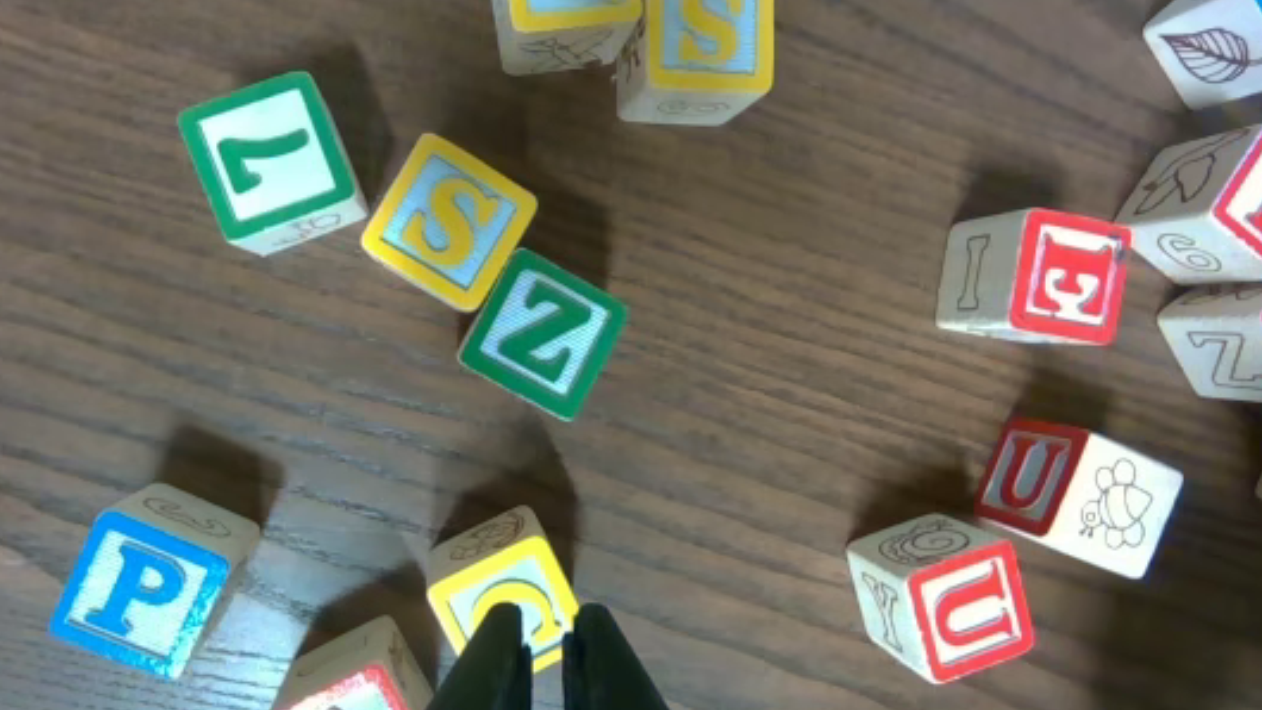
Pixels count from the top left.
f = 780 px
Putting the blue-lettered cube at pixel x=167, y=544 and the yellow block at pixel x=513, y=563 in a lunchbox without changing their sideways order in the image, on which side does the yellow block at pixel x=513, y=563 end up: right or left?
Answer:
right
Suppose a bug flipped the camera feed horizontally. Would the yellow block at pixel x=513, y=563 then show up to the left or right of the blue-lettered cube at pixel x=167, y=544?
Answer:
left
